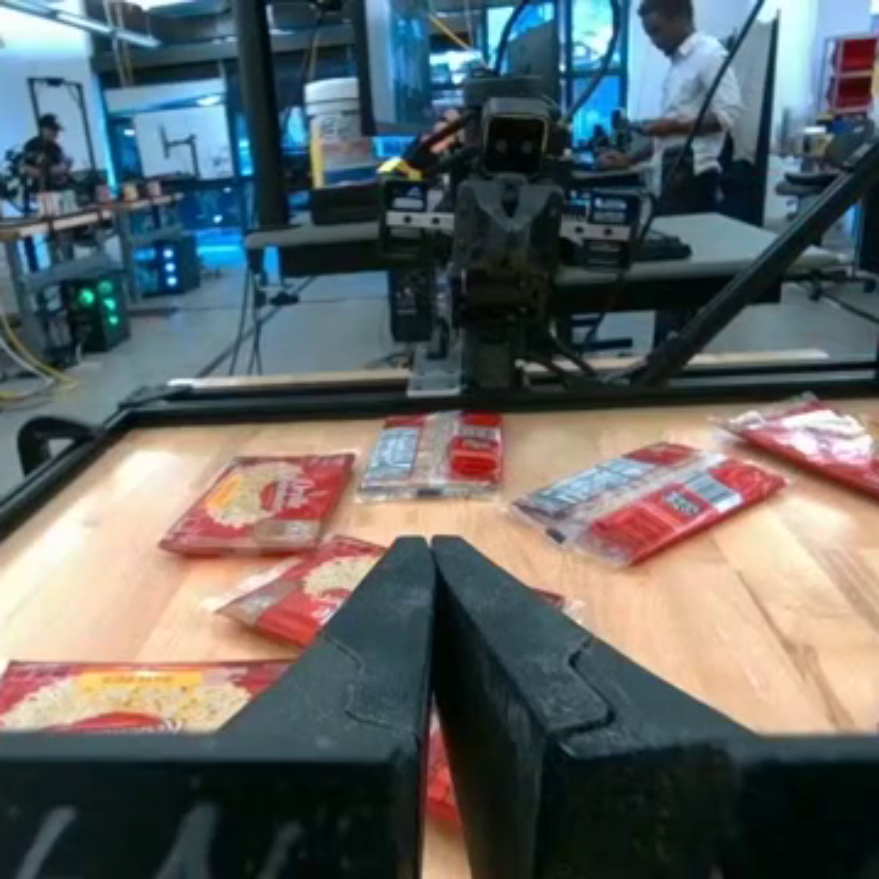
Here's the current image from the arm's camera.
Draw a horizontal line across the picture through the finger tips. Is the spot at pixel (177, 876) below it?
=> Yes
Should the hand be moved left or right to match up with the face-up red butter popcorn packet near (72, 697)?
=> Left
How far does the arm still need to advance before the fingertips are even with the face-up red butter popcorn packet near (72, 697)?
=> About 21.0 centimeters
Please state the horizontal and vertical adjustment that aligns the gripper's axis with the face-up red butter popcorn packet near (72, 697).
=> Left 14.7 centimeters and down 18.0 centimeters
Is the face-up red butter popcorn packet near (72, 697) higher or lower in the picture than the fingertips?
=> Lower
